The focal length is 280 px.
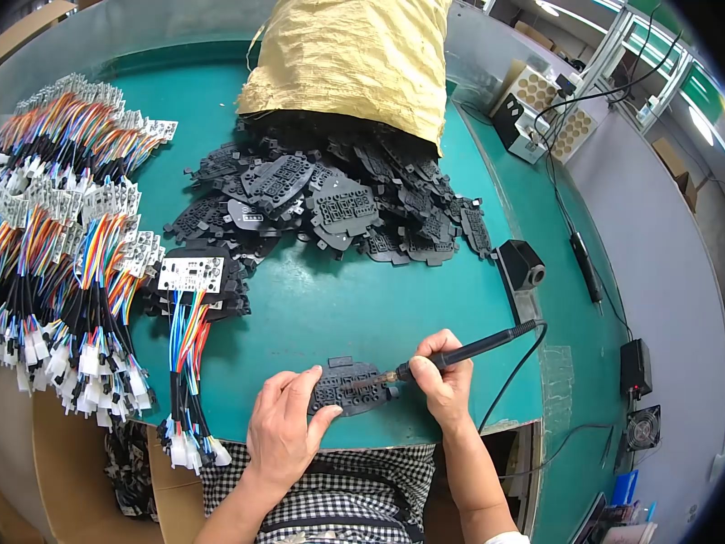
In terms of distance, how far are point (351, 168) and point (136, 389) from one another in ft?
1.361

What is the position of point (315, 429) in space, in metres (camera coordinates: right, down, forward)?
(-0.046, 0.162, 0.252)

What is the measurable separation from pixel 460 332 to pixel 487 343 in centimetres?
15.1

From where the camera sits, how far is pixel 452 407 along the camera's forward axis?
0.251 meters

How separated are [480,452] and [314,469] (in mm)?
256

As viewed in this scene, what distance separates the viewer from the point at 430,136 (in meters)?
0.422

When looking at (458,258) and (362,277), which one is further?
(458,258)

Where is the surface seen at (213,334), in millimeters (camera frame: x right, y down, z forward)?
(-174, 74, 289)

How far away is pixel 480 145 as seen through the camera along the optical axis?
0.680m

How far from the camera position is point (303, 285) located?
0.348m

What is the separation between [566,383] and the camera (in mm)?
415

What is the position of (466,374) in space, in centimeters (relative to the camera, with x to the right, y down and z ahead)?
(10.6, 10.1, 25.3)

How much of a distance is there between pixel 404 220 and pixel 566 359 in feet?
1.438

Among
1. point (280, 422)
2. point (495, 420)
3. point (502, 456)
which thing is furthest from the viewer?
point (502, 456)

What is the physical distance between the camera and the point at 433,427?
30.7cm

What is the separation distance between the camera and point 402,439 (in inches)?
11.46

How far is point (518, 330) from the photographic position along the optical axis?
22.5cm

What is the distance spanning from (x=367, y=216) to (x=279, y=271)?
139 millimetres

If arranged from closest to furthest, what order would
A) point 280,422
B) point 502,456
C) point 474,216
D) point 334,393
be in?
point 280,422
point 334,393
point 474,216
point 502,456

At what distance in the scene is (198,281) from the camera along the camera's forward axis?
0.795ft

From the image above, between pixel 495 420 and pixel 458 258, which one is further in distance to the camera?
pixel 458 258

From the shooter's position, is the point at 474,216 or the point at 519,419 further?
the point at 474,216

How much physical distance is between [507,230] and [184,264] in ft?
1.885
